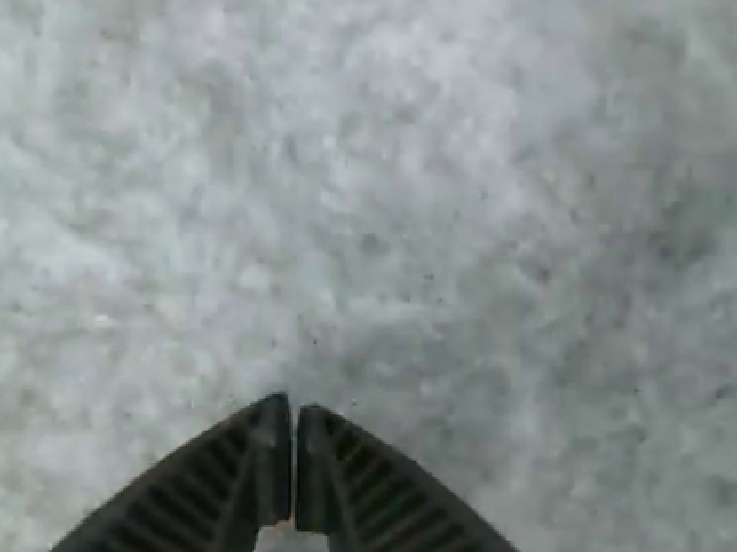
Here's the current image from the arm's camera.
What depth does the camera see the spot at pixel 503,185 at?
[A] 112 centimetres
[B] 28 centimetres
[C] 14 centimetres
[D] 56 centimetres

[C]

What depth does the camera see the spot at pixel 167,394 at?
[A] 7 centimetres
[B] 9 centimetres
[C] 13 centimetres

[C]

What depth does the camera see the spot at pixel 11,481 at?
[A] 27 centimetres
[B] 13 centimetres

[B]

